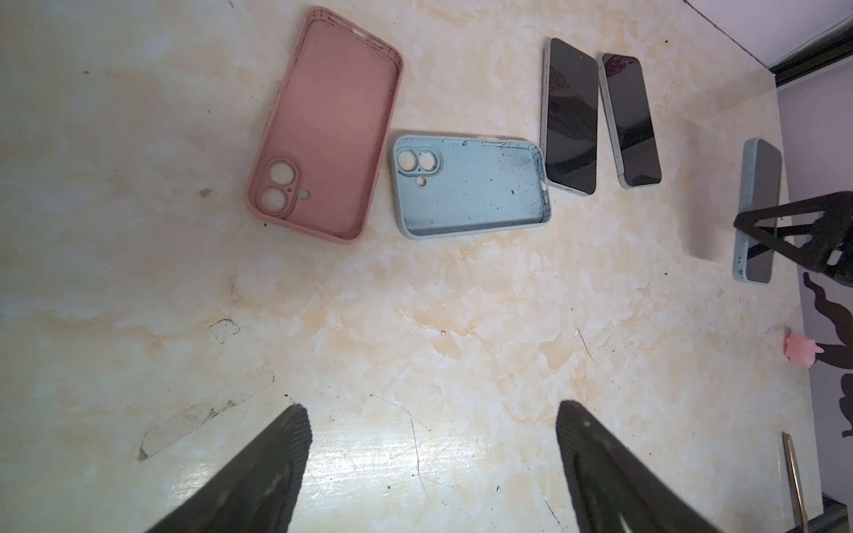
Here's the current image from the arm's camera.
What's the distance to the pink case at 330,115 from the camera position, in centimetres? Reply in plain English.
Answer: It's roughly 21.1 cm from the lens.
Distance from the pink case at 330,115 to the phone case at 481,191, in centimetres? Reply in plain English.
Answer: Approximately 13.1 cm.
Tell me how far into the scene the bare phone at 620,71 sits, measured from the camera. In centimetres, please. Reply in plain English.
Answer: It's roughly 34.8 cm from the lens.
how long is the pink case at 330,115 actually, not in the image
In centimetres, please. Reply in plain English.
Answer: That's around 15.2 cm.
